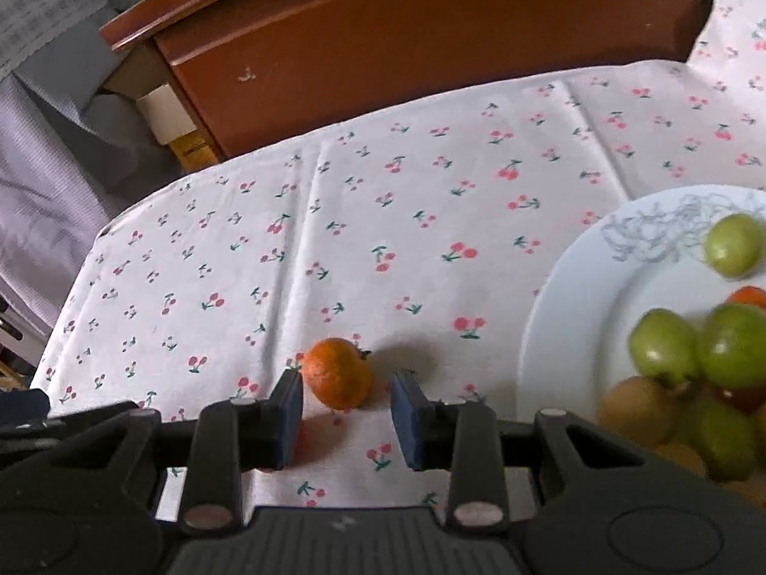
The real-world width of the orange at 338,372 is close to 1.3 inches.
The depth of the orange at 338,372 is 7.5 inches.
